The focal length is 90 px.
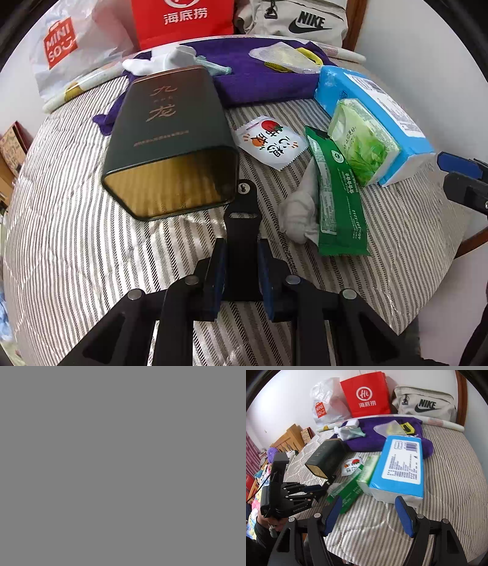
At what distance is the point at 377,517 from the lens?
0.548ft

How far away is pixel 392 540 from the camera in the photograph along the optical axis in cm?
12.9

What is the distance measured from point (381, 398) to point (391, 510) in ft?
1.615

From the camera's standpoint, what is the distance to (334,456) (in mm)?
270

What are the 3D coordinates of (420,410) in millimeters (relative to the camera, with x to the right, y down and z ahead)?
(246, -276, 334)

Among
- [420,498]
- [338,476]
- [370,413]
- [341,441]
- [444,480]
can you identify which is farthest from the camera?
[370,413]

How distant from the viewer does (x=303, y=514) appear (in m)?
0.202

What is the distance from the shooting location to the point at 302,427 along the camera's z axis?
2.551ft

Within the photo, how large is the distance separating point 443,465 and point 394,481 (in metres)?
0.182

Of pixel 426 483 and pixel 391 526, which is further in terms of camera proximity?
pixel 426 483

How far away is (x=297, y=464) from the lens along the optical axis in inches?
15.05

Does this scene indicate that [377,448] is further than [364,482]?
Yes

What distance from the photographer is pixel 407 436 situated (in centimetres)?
21.2

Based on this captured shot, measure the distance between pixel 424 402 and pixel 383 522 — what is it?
0.498m

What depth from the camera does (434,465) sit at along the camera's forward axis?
206 mm

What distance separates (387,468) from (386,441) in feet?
0.289

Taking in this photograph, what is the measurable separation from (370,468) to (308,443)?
0.537m

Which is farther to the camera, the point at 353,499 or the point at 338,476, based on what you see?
the point at 338,476

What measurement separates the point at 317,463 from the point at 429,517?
0.289 m

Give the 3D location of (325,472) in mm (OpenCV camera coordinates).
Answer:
(-116, 12, 249)

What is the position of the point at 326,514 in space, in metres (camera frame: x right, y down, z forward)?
(-0.038, 0.042, 0.073)

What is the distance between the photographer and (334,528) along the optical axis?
16.6 centimetres

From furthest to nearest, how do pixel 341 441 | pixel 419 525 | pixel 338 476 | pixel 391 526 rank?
pixel 341 441, pixel 338 476, pixel 391 526, pixel 419 525
